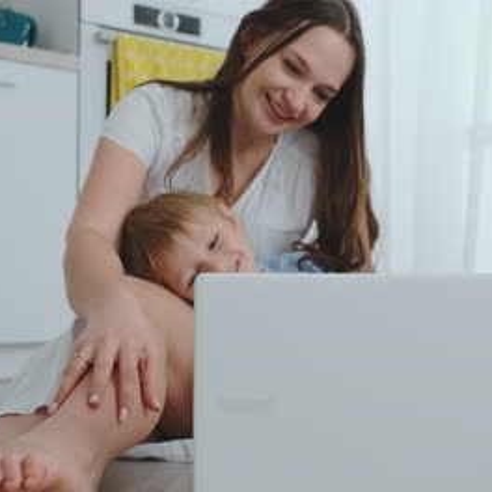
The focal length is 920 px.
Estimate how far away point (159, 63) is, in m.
2.799
